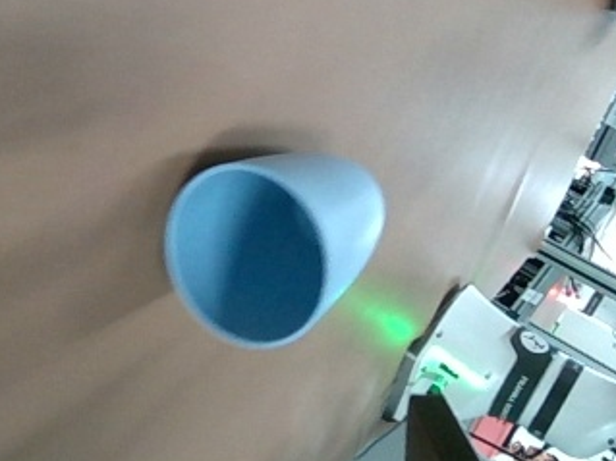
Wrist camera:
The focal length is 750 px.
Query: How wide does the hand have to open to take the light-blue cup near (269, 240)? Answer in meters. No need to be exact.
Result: 0.10
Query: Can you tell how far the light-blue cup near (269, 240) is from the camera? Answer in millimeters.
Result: 373
